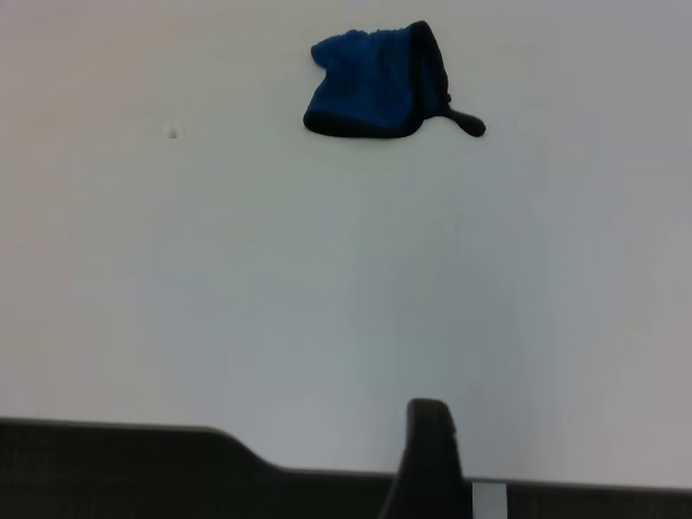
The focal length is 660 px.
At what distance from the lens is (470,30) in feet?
1.982

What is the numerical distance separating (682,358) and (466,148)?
0.228 meters

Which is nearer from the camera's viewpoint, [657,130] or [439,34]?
[657,130]

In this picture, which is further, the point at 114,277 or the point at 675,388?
the point at 114,277

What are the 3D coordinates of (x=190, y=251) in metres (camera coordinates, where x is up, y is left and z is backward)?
(0.011, 0.117, -0.517)

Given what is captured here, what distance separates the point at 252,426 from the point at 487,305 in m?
0.191

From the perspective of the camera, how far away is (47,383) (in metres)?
0.475

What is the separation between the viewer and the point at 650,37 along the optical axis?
0.595 metres

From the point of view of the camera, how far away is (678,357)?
469 millimetres

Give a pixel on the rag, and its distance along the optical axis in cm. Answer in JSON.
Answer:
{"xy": [373, 83], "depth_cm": 56.6}

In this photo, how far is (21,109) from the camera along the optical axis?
22.90 inches

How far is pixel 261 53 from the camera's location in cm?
60.0

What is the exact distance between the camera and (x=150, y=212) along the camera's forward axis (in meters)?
0.533

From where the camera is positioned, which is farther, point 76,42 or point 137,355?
point 76,42

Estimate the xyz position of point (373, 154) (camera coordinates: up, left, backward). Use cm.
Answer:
(9.3, -2.8, -55.0)

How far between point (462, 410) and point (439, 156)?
0.212 m

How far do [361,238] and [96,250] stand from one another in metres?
0.208

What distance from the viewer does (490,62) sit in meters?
0.588
